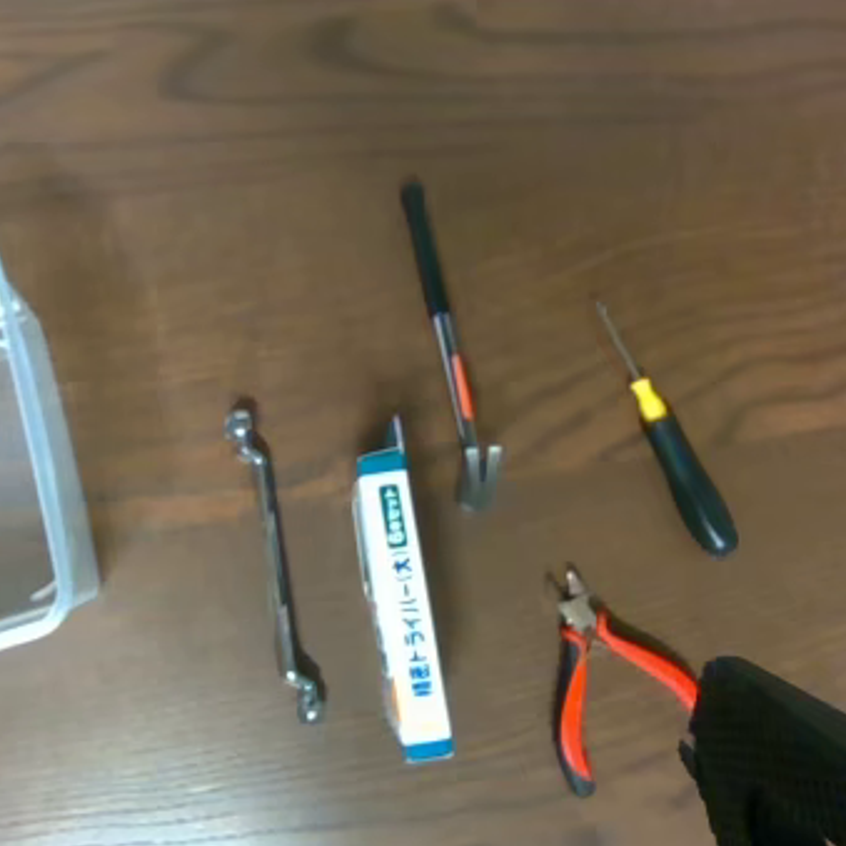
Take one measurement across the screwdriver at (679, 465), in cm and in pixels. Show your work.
Physical size ≈ 14.9 cm
Edges: (598, 302), (724, 554)
Apparent size = √((724 - 598)² + (554 - 302)²) = 282 px
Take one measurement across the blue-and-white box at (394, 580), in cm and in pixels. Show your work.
Physical size ≈ 13.3 cm
Edges: (373, 452), (425, 759)
Apparent size = √((425 - 373)² + (759 - 452)²) = 311 px
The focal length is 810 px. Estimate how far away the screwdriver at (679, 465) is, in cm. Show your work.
Depth = focal length × physical size / apparent size = 810 × 14.9 / 282 = 42.8 cm
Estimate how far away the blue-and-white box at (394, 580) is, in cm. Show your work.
Depth = focal length × physical size / apparent size = 810 × 13.3 / 311 = 34.6 cm
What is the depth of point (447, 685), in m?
0.420
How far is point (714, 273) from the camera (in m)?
0.456
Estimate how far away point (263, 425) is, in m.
0.442
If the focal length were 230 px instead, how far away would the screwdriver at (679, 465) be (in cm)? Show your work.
Depth = focal length × physical size / apparent size = 230 × 14.9 / 282 = 12.2 cm
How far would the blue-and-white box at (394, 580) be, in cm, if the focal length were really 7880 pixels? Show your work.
Depth = focal length × physical size / apparent size = 7880 × 13.3 / 311 = 337.0 cm
